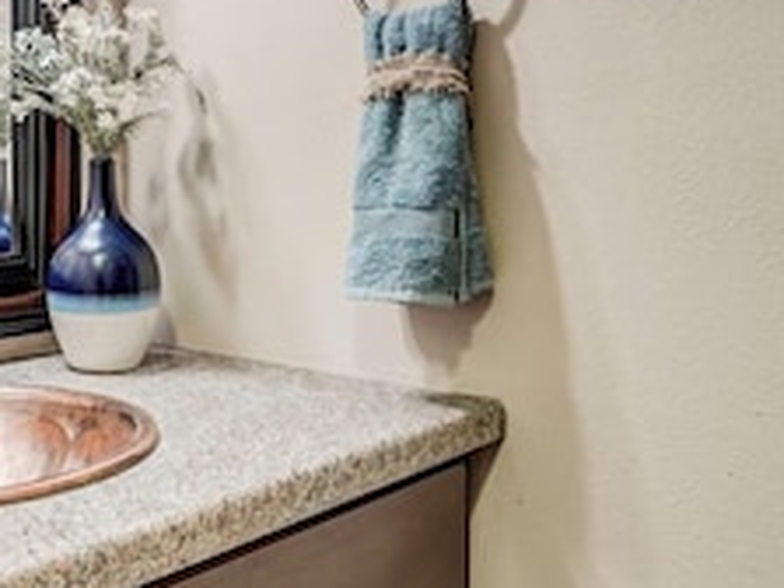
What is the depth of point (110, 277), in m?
1.232
